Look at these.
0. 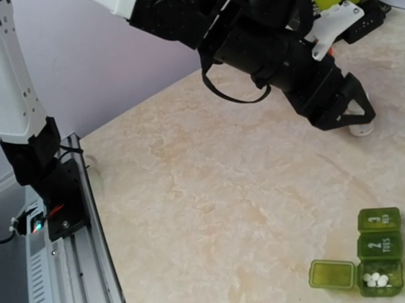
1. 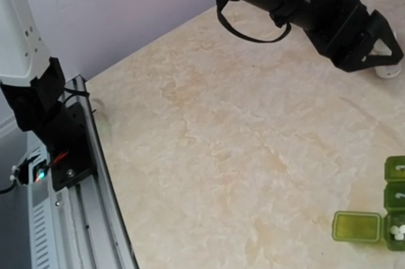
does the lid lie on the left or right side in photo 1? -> Right
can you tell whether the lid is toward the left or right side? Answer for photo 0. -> Right
